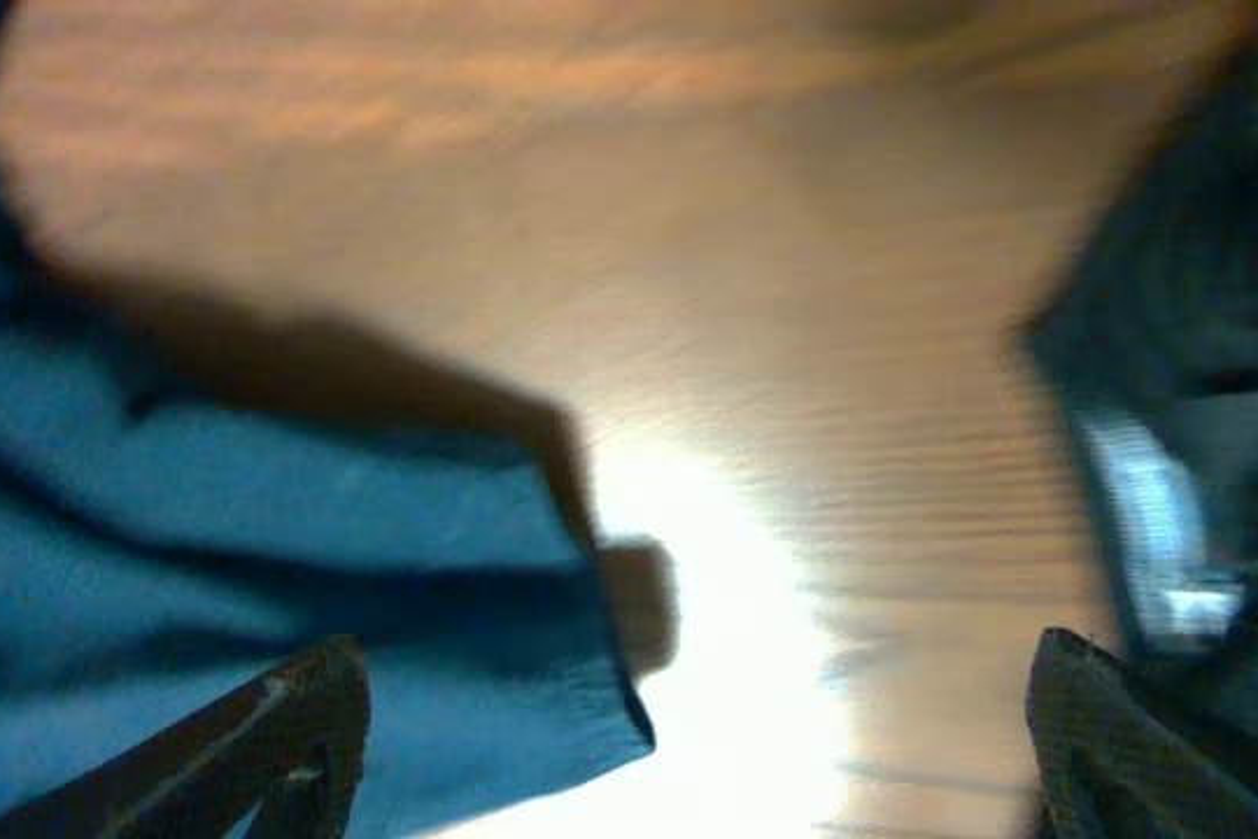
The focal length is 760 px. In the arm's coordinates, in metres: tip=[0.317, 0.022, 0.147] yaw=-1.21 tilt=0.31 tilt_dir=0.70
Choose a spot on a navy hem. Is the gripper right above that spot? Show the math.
Navy hem: at (259, 560)
Going straight down, the gripper lands at: (745, 458)
Gap right in the picture ≈ -0.171 m
Gap up in the picture ≈ -0.039 m
Picture right, in the arm's axes = (cos(yaw), sin(yaw)) = (cos(-1.21), sin(-1.21)) = (0.353, -0.936)
Picture up, in the arm's axes = (-sin(yaw), cos(yaw)) = (0.936, 0.353)
Move = gap right × picture right + gap up × picture up = -0.171 × (0.353, -0.936) + (-0.039) × (0.936, 0.353) = (-0.097, 0.146) m
New position = tip + move = (0.317, 0.022) + (-0.097, 0.146) = (0.220, 0.168) m
Length of the move = √((-0.097)² + 0.146²) = 0.175 m
Lined up (within 0.02 m)? 0.175 ≥ 0.02, so no
